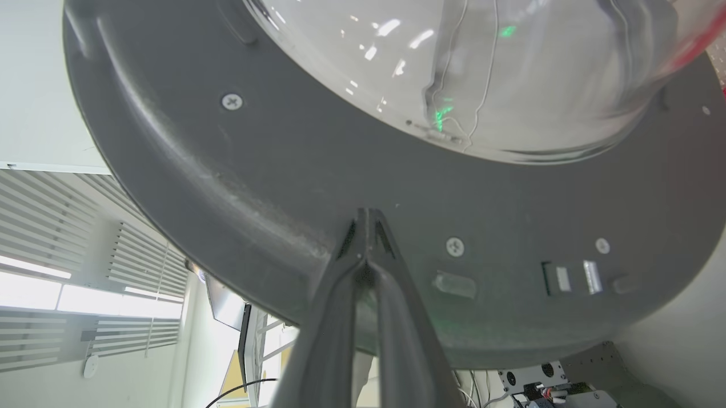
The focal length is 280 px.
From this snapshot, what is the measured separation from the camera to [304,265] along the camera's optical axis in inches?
4.58

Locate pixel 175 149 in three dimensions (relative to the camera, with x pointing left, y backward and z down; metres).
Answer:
(0.078, -0.116, -0.023)

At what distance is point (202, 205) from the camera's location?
0.114 meters

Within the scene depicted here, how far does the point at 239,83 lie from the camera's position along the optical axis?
136 mm

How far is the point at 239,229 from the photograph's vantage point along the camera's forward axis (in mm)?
116

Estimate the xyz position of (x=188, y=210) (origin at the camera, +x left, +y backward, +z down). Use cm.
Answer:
(7.0, -11.3, 0.3)

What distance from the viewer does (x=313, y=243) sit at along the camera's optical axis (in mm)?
117

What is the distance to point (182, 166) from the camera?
4.55 inches

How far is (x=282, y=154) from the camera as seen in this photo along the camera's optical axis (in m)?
0.130

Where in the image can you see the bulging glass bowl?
(512, 72)

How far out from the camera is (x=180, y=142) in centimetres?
11.8
